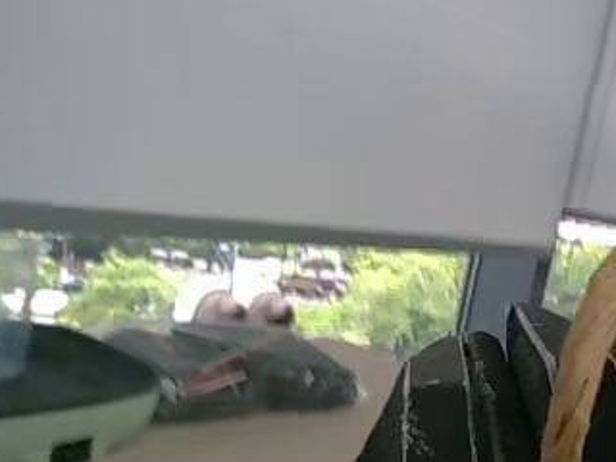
<question>What is the depth value of the spot at pixel (472, 391), in m?</question>
<answer>0.071 m.</answer>
<question>what depth is the spot at pixel (414, 403) at
I need it in m.</question>
<answer>0.070 m.</answer>
<question>Less than 0.3 m from the camera: is that where the spot at pixel (126, 461) is? Return a boolean.</question>
<answer>False</answer>
<question>Where along the depth axis is the spot at pixel (97, 447), counting from the camera, in m?</question>
<answer>0.511 m.</answer>
<question>Next: the spot at pixel (172, 218) or the spot at pixel (274, 303), which is closer to the camera?</question>
<answer>The spot at pixel (172, 218).</answer>
